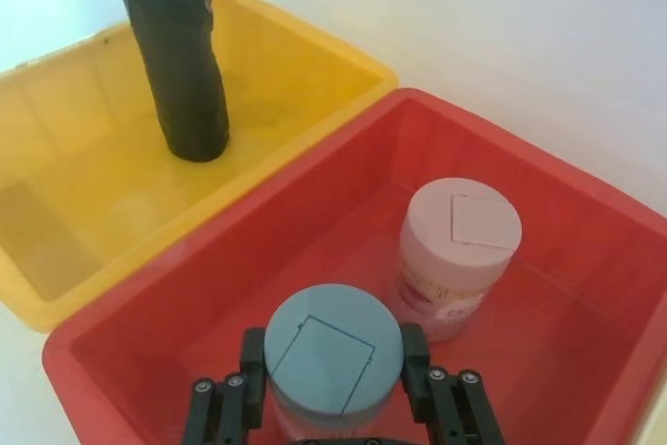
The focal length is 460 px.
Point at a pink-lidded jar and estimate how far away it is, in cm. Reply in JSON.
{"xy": [460, 235], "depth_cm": 19.6}
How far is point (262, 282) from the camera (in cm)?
26.7
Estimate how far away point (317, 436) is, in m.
0.165
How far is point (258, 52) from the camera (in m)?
0.348
